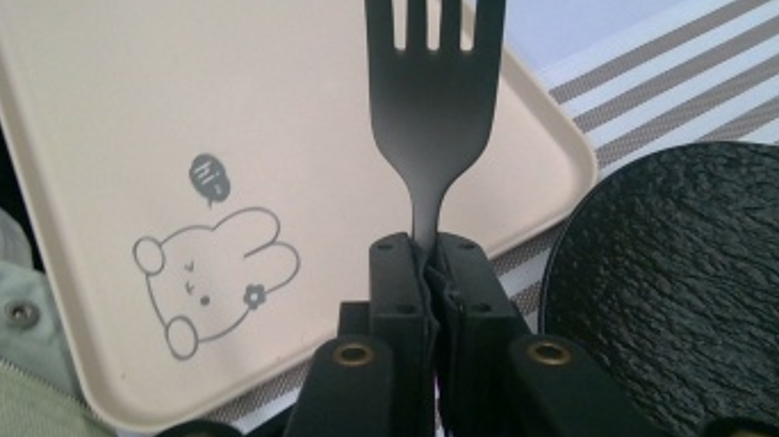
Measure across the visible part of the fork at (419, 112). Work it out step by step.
Physical span: about 2.5 cm
Edges: (372, 112), (493, 112)
Apparent span = 493 - 372 = 121 px
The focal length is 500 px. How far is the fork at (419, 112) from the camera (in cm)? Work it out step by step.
Distance from the camera = focal length * physical span / apparent span = 500 * 2.5 / 121 = 10.3 cm
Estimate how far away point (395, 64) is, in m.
0.099
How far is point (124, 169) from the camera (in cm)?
26.7
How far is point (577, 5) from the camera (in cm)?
31.5
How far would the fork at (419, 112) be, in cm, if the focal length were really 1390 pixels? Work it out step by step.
Distance from the camera = focal length * physical span / apparent span = 1390 * 2.5 / 121 = 28.7 cm
